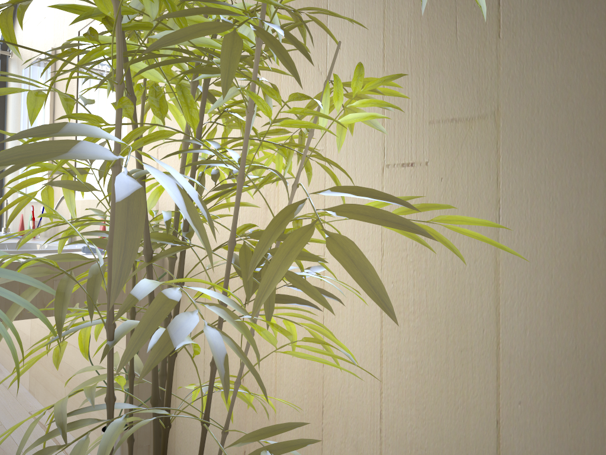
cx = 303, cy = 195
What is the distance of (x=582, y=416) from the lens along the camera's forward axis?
81 centimetres

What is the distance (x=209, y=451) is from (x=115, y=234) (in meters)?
1.50

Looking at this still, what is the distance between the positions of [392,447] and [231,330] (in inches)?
24.3

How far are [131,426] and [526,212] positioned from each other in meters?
0.70

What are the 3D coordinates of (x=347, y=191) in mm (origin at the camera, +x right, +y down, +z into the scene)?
(46, -5, 545)

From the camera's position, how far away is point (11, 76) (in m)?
3.77

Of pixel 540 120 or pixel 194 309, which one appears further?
pixel 194 309

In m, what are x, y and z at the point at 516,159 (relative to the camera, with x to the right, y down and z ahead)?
(0.37, -0.06, 0.90)

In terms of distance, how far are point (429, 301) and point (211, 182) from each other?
866mm

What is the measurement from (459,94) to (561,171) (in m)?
0.24

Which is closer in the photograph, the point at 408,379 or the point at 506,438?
the point at 506,438

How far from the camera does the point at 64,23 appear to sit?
287cm

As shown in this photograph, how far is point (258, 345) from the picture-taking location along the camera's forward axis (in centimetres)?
144

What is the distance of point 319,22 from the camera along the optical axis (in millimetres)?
809

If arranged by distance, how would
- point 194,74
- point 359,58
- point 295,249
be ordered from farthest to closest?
point 359,58
point 194,74
point 295,249

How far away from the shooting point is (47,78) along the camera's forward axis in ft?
9.85

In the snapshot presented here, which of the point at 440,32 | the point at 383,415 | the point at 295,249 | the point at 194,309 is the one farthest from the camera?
the point at 194,309

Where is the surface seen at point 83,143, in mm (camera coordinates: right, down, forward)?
(-158, -38, 377)

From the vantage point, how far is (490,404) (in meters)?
0.92

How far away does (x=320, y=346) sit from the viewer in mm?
1257

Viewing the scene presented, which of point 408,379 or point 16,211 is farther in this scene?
point 408,379

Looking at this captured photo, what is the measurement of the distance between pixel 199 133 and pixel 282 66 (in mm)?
695

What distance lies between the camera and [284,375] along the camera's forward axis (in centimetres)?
135
